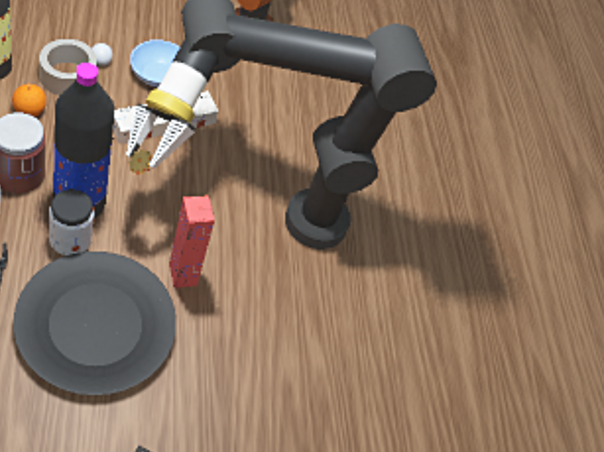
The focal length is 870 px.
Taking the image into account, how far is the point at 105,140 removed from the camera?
1.279 m

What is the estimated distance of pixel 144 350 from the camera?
1.306m

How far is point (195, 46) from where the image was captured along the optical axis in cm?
127.1

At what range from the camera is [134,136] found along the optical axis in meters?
1.297

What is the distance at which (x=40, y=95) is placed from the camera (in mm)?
1489

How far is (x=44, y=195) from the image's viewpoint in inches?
56.34

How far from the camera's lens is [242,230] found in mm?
1487
